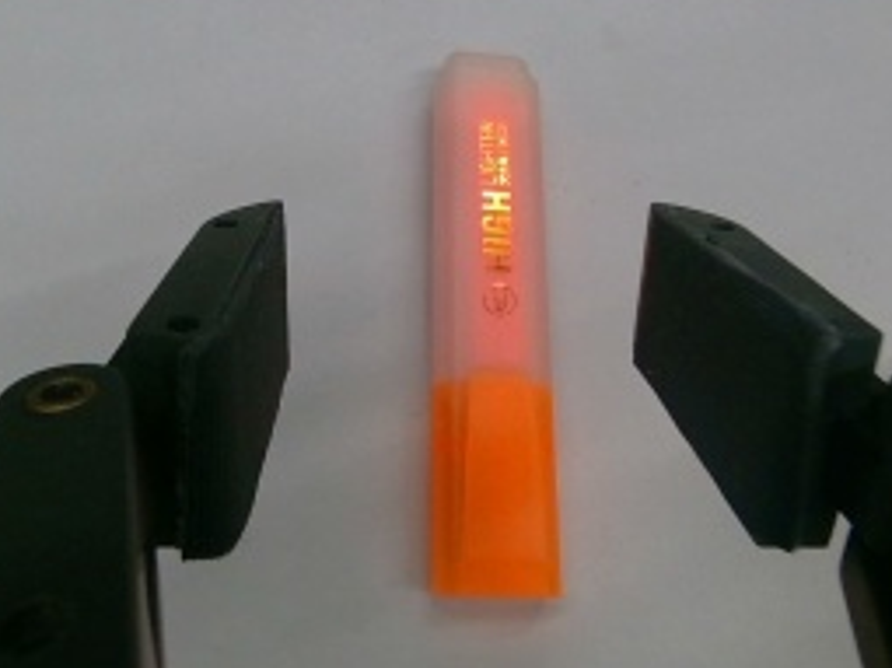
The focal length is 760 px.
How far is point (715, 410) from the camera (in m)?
0.09
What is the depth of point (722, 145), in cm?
19.8
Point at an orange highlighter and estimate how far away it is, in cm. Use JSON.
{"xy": [494, 361], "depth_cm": 15.2}
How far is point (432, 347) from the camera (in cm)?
16.7
